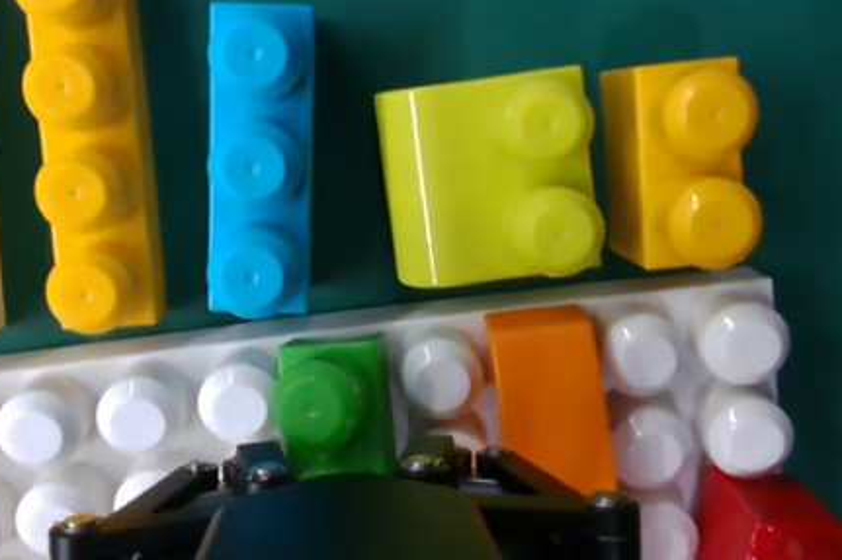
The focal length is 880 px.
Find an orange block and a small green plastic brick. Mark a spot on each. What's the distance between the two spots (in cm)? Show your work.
Orange block: pixel (544, 346), depth: about 27.8 cm
Small green plastic brick: pixel (335, 414), depth: about 26.6 cm
Difference in the image plane: about 6.8 cm
Depth difference = 27.8 - 26.6 = 1.2 cm
Straight-line distance = sqrt(difference in the image plane^2 + depth difference^2) = sqrt(6.8^2 + 1.2^2) = 6.9 cm
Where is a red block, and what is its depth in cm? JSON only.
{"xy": [764, 521], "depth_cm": 27.6}
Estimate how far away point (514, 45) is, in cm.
30.6
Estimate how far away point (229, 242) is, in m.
0.264
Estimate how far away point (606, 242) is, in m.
0.313
